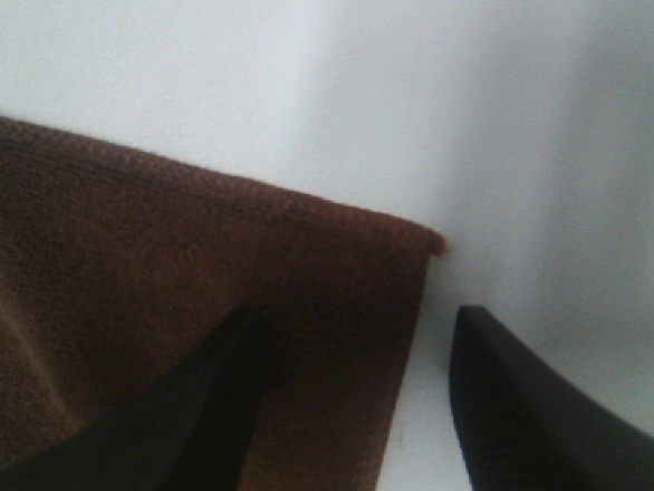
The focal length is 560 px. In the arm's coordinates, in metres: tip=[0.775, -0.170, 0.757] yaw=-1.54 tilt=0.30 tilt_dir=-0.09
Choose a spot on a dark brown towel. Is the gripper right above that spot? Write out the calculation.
Dark brown towel: pixel (132, 248)
Going straight down, the gripper lands at: (358, 349)
Gap right in the image ≈ -0.046 m
Gap up in the image ≈ 0.022 m
Image right, in the arm's axes = (cos(yaw), sin(yaw)) = (cos(-1.54), sin(-1.54)) = (0.031, -1.000)
Image up, in the arm's axes = (-sin(yaw), cos(yaw)) = (1.000, 0.031)
Move = gap right × image right + gap up × image up = -0.046 × (0.031, -1.000) + 0.022 × (1.000, 0.031) = (0.021, 0.047) m
Target = tip + move = (0.775, -0.170) + (0.021, 0.047) = (0.796, -0.123) m
Length of the move = √(0.021² + 0.047²) = 0.051 m
Lined up (within 0.02 m)? 0.051 ≥ 0.02, so no
